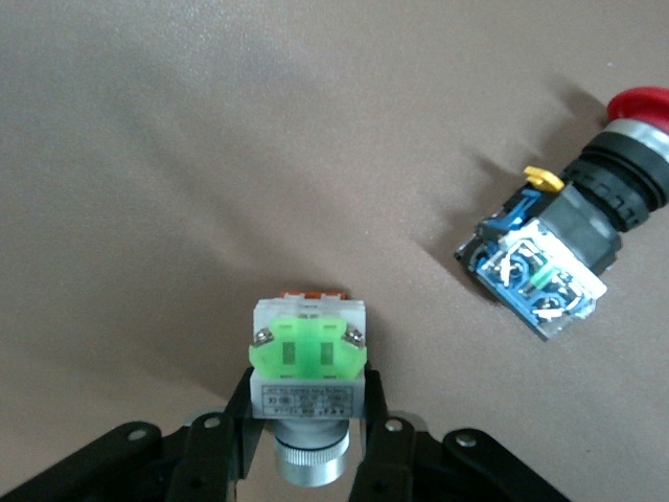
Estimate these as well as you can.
- sensor-to-point (550, 229) distance: 119mm
- Euclidean distance point (550, 229) to point (459, 292): 42mm
- point (17, 241) distance from lens: 146mm
- point (429, 384) to point (540, 35) dist: 130mm
- point (510, 253) distance from viewpoint: 123mm
